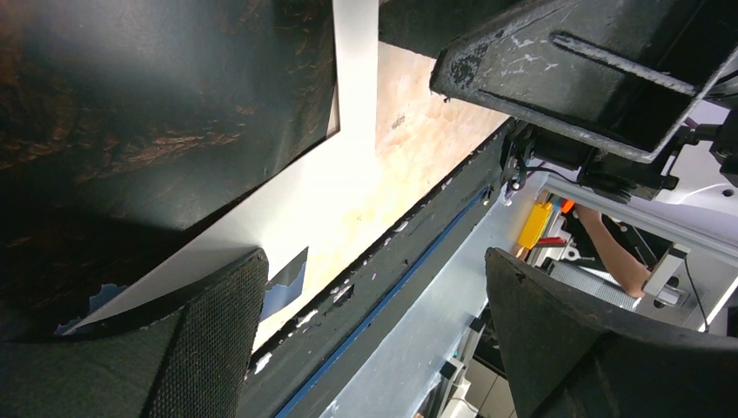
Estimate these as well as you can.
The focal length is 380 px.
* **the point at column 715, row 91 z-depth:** 16.1 cm
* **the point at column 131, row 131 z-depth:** 9.0 cm
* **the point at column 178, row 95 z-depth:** 9.5 cm
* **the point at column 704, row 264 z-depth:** 82.2 cm
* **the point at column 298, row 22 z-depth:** 11.6 cm
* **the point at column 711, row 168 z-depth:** 34.3 cm
